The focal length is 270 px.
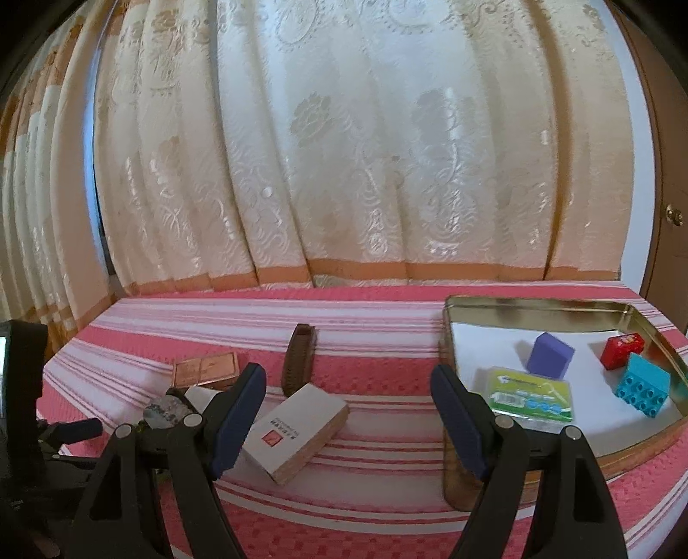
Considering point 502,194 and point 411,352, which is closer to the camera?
point 411,352

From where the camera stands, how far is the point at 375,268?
408mm

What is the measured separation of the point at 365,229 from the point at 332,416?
278 millimetres

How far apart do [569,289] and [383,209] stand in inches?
14.41

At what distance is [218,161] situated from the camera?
323mm

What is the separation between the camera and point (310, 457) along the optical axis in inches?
6.24

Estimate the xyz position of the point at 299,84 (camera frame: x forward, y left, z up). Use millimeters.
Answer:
(296, 71, 315)

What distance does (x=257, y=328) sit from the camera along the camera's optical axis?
0.326 metres

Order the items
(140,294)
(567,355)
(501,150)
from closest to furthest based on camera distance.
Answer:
(567,355), (501,150), (140,294)

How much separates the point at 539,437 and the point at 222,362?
25.8cm

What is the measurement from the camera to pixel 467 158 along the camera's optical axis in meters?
0.309

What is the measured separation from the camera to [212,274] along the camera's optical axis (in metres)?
0.429

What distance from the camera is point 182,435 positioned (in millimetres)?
61

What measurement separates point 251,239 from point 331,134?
0.198m

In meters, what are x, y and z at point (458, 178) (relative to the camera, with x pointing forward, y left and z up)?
(0.327, -0.160, 0.168)

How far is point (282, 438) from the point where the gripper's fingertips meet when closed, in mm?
75

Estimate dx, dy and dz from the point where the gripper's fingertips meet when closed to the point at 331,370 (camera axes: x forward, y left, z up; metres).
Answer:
(0.121, 0.016, -0.036)

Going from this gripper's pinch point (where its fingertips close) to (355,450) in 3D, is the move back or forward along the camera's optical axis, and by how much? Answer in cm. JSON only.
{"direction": "forward", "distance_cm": 3.8}

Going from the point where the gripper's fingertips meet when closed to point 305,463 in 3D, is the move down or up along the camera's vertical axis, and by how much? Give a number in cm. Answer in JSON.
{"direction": "down", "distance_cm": 8.1}

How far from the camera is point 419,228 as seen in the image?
0.380 meters

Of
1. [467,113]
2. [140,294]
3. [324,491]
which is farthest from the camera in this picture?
[140,294]

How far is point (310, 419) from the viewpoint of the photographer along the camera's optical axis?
167 mm

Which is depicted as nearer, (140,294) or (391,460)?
(391,460)

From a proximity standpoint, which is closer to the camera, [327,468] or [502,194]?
[327,468]

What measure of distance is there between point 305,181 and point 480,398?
15.00 inches

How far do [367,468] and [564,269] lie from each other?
48.2 centimetres

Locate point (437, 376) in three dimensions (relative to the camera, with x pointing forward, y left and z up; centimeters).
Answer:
(10.3, -3.8, -3.4)
